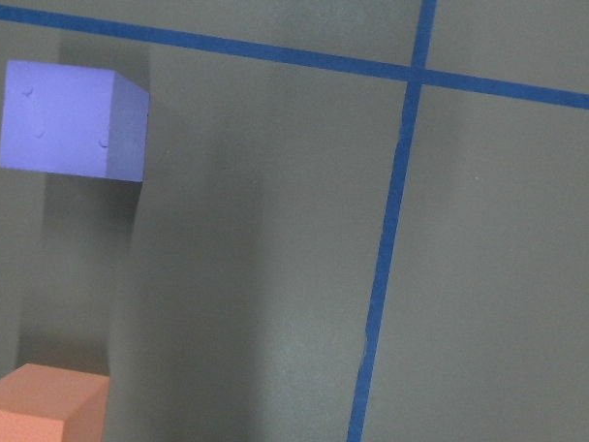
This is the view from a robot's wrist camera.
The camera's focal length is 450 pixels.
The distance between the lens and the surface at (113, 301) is 33 cm.
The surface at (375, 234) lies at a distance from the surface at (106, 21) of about 25 cm.
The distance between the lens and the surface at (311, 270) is 33 cm.
